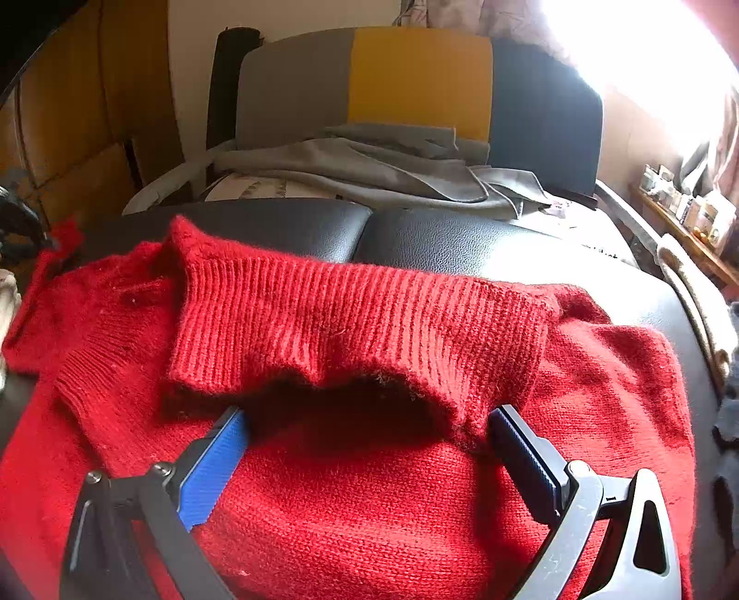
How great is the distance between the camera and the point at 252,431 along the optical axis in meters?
0.102

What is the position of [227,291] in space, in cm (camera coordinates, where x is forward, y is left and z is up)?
(11.7, 6.5, 1.5)

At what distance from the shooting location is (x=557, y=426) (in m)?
0.102

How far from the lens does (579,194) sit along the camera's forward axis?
0.556 m

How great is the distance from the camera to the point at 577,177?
569mm

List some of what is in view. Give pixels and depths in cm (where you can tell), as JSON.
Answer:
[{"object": "wide ribbed turtleneck collar", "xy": [360, 318], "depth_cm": 10.6}, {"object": "black leather seat", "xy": [462, 240], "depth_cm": 24.4}, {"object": "ribbed cuff", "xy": [93, 374]}, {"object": "red knit sweater", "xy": [370, 508], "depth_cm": 8.3}, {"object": "chair", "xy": [415, 79]}]

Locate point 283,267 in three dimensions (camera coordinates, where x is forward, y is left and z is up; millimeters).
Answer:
(122, 39, 25)

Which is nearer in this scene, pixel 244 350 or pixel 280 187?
pixel 244 350

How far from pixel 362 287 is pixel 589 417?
5.00 inches

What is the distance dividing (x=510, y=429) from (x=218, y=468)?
10.1cm

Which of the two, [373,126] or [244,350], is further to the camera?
[373,126]

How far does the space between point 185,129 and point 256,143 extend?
66.5 centimetres

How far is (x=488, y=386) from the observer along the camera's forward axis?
10.5 cm

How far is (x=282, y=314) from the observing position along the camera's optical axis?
0.111m

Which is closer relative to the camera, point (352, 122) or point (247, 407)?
point (247, 407)

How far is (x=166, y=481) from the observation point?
0.177ft

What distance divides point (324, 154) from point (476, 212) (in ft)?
1.130

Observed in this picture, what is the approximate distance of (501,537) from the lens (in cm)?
7.2
